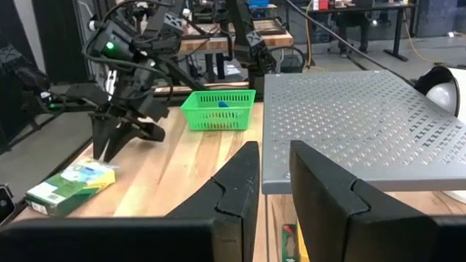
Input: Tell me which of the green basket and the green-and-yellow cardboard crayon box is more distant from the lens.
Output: the green basket
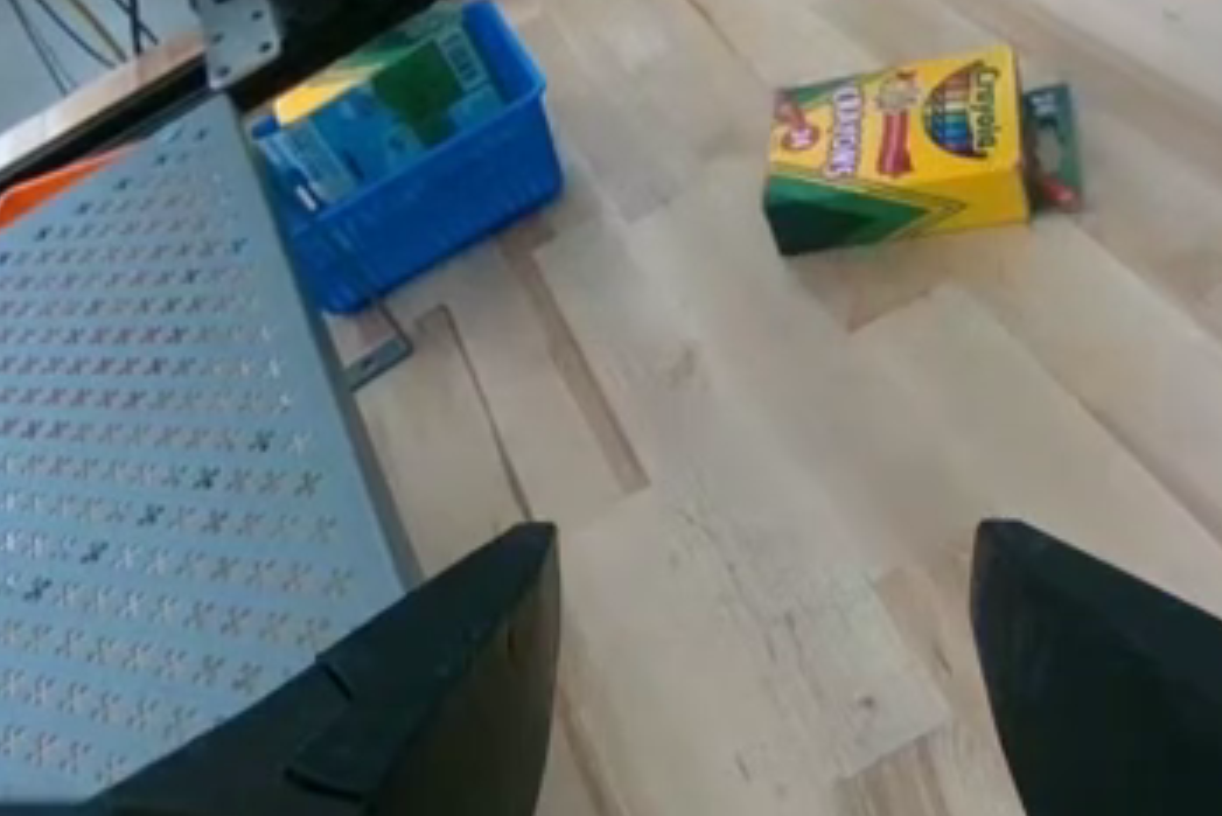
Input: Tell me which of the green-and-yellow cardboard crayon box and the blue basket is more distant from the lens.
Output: the blue basket
